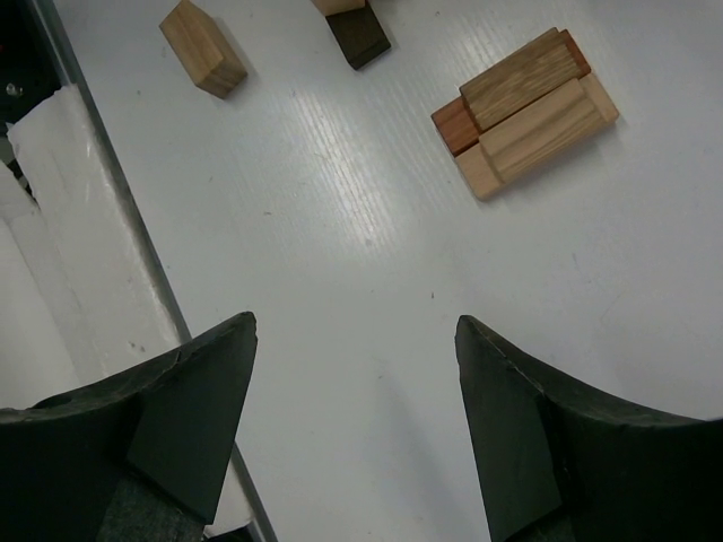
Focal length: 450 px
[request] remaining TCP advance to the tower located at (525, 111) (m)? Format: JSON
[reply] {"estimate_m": 0.143}
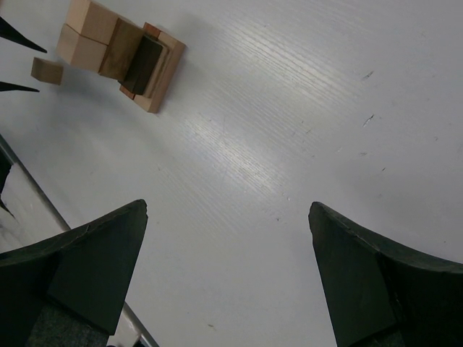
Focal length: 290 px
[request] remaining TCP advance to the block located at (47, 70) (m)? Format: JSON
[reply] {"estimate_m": 0.307}
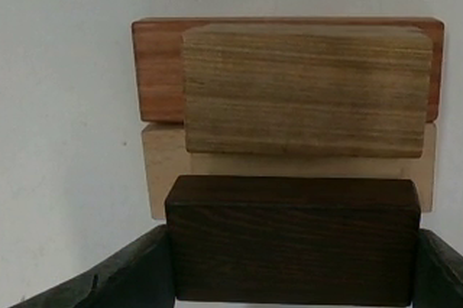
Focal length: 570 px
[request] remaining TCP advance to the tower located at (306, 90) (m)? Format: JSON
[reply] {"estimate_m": 0.021}
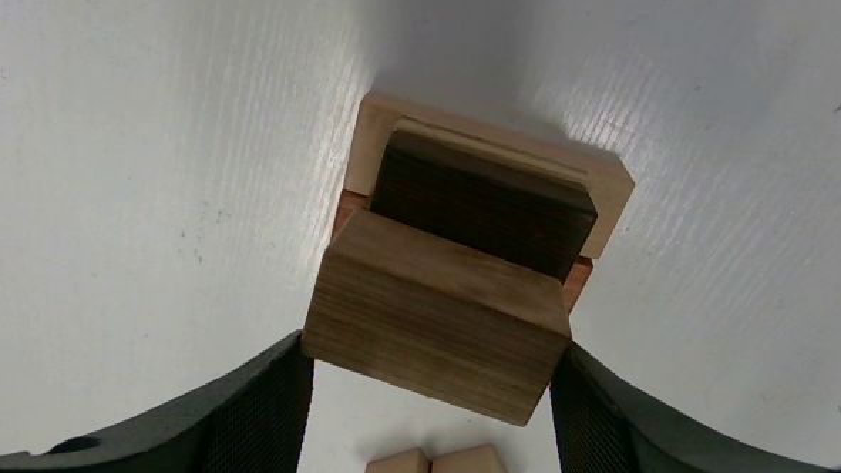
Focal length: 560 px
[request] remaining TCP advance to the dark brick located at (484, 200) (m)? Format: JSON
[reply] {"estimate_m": 0.028}
